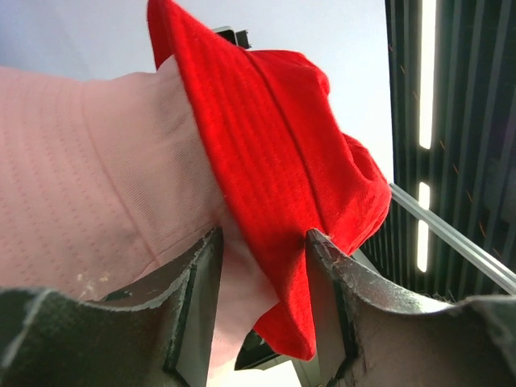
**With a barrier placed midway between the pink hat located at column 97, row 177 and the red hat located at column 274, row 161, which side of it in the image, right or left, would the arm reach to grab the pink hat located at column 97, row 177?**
left

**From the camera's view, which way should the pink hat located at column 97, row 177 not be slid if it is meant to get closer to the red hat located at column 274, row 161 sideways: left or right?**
left

